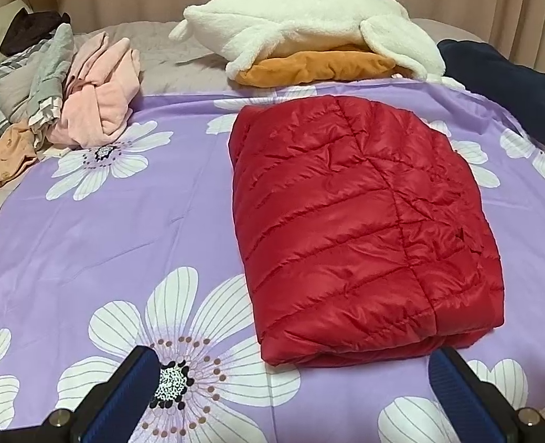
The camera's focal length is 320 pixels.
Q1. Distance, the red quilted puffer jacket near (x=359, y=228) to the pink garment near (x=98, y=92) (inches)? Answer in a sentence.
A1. The distance from the red quilted puffer jacket near (x=359, y=228) to the pink garment near (x=98, y=92) is 23.3 in.

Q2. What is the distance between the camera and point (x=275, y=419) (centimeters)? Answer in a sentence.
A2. From the viewpoint of this photo, point (x=275, y=419) is 22.0 cm away.

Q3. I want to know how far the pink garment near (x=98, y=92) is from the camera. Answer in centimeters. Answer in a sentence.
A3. In camera coordinates, the pink garment near (x=98, y=92) has a depth of 54.6 cm.

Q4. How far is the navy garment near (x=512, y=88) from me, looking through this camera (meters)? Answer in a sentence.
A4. Measured from the camera, the navy garment near (x=512, y=88) is 0.485 m away.

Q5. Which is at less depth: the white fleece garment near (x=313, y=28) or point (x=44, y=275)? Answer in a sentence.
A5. Comparing the white fleece garment near (x=313, y=28) and point (x=44, y=275), the smaller distance from the camera belongs to point (x=44, y=275).

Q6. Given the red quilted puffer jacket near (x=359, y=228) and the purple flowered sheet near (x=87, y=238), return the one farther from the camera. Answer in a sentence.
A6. Seen from the camera, of the red quilted puffer jacket near (x=359, y=228) and the purple flowered sheet near (x=87, y=238) the further one is the purple flowered sheet.

